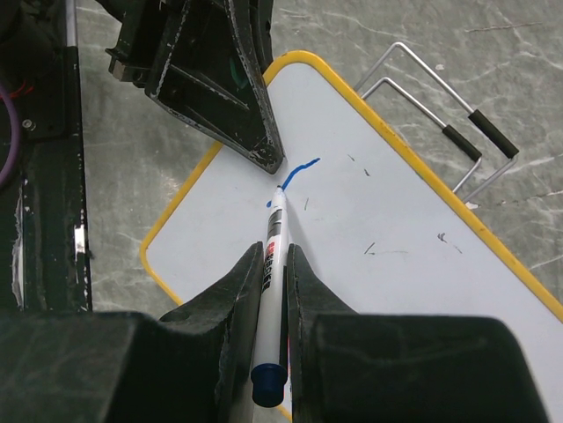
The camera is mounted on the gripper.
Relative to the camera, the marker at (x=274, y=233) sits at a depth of 16 cm.
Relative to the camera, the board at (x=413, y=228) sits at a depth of 19 cm.
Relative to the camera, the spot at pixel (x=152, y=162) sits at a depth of 38 cm.
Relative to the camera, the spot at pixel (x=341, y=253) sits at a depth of 21 cm.
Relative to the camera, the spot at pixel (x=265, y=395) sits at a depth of 9 cm.
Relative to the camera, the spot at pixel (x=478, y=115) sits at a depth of 30 cm.
